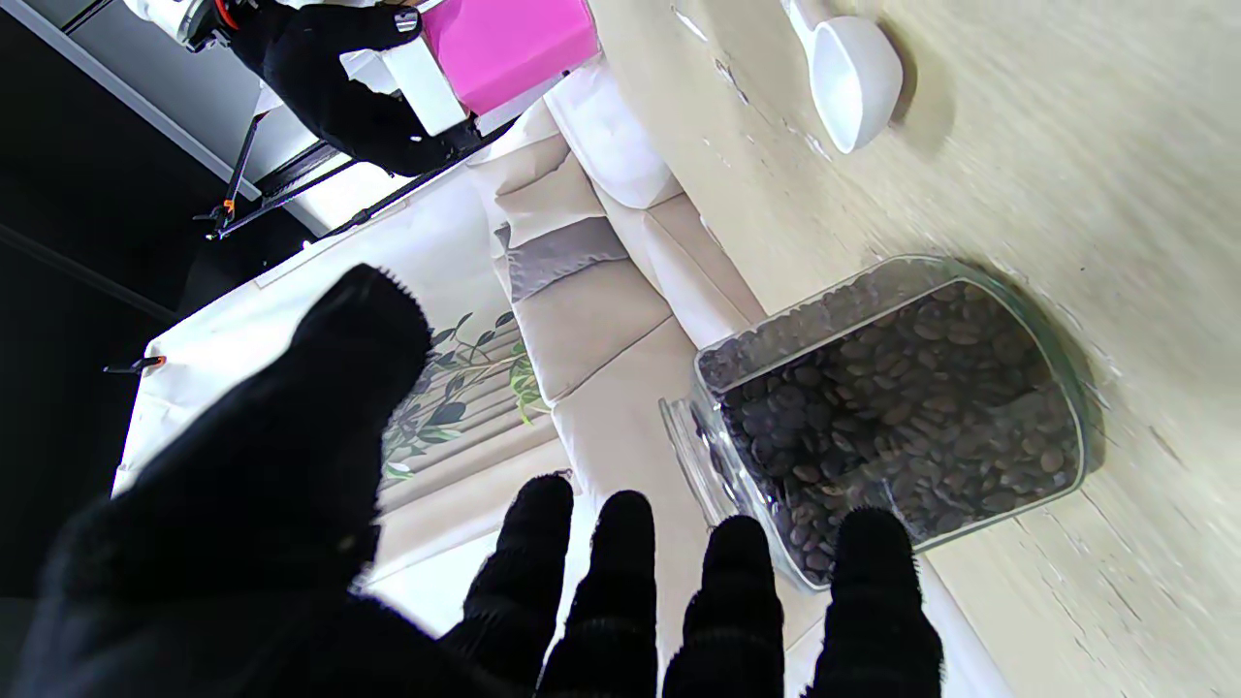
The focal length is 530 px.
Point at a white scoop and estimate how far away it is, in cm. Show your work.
Position in the image: (854, 83)
Endpoints: (809, 80), (897, 53)
Size in the image = sqrt((897 - 809)^2 + (80 - 53)^2) = 92 px
Real size: about 3.6 cm
Depth = focal length * real size / size in the image = 530 * 3.6 / 92 = 20.7 cm
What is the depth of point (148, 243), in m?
2.590
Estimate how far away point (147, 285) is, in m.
2.483
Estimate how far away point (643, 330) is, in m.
0.724
